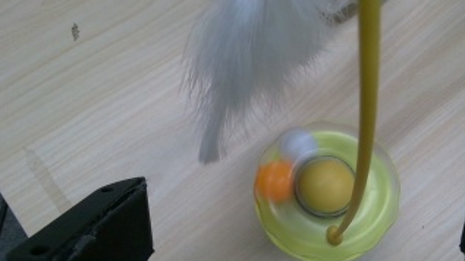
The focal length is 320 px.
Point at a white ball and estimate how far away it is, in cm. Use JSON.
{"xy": [297, 141], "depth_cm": 19.1}
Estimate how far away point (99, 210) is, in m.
0.070
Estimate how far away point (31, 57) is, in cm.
25.6
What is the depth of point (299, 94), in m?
0.257
